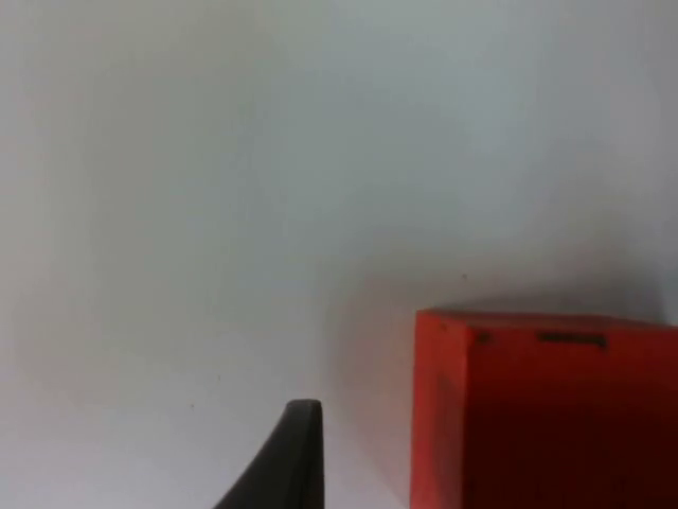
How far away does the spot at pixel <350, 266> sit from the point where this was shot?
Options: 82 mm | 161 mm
161 mm
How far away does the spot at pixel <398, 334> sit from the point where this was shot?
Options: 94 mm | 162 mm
162 mm
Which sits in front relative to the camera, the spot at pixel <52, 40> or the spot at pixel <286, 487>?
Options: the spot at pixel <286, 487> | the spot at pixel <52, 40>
the spot at pixel <286, 487>
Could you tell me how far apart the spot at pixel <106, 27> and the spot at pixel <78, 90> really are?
17 mm
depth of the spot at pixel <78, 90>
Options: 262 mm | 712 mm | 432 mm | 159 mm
159 mm
